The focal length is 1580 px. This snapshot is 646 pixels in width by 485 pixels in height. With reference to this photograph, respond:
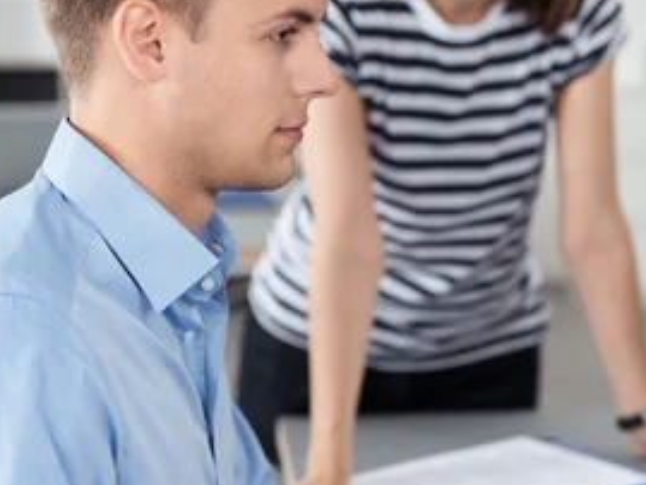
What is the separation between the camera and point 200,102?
1077 mm

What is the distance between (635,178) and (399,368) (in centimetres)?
324

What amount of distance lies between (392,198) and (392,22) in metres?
0.22

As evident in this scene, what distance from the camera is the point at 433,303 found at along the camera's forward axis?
195 cm

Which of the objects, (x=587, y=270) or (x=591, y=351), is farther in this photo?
(x=591, y=351)

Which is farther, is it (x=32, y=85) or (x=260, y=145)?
(x=32, y=85)

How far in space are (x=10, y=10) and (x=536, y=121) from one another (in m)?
3.57

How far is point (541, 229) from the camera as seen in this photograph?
5405mm

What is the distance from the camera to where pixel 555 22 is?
1.81 metres

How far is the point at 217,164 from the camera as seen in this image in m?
1.11

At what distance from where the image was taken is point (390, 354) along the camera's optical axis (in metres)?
1.97

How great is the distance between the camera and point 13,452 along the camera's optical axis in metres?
0.94

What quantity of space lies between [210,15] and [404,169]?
801 mm

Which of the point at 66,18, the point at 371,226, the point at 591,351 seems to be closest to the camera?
the point at 66,18

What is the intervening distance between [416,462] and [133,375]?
0.72 metres

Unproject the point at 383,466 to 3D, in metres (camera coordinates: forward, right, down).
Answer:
(1.70, 0.06, 0.24)

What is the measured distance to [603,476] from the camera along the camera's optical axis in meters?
1.63

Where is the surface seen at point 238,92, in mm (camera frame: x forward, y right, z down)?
(1080, -57, -102)

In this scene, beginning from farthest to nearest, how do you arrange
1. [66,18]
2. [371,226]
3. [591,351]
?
[591,351] → [371,226] → [66,18]

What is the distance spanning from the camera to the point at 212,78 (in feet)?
3.52

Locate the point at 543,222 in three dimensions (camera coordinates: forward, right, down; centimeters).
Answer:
(539, 76, -7)

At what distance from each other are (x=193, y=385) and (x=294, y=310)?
852mm

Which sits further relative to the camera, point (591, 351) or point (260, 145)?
point (591, 351)
